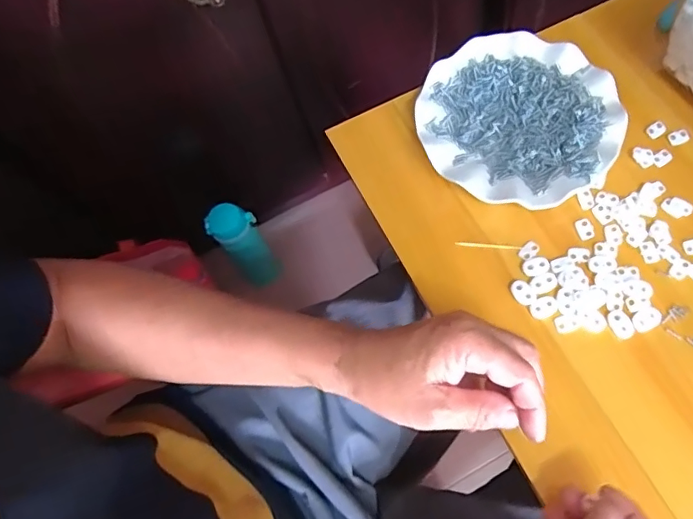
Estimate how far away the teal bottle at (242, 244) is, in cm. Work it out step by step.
Edges: (213, 206), (276, 279)
Actual span ≈ 16.1 cm
Apparent span = √((276 − 213)² + (279 − 206)²) = 96 px
Focal length ≈ 510 px
Depth = focal length × actual span / apparent span = 510 × 16.1 / 96 = 85.5 cm
